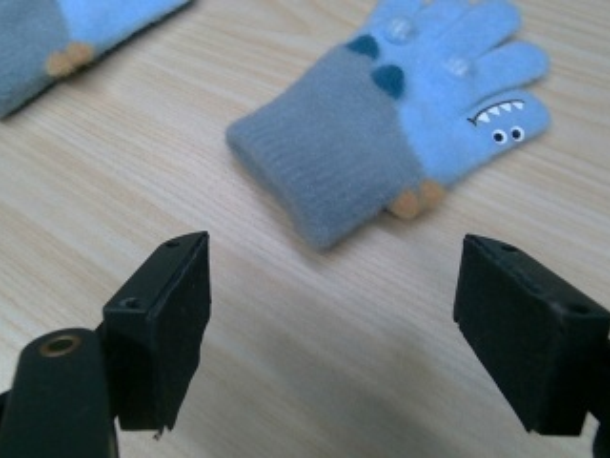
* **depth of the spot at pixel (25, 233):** 14cm
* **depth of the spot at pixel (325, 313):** 13cm
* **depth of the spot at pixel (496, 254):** 8cm
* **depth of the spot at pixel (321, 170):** 13cm
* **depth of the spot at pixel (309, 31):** 18cm
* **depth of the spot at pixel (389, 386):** 12cm
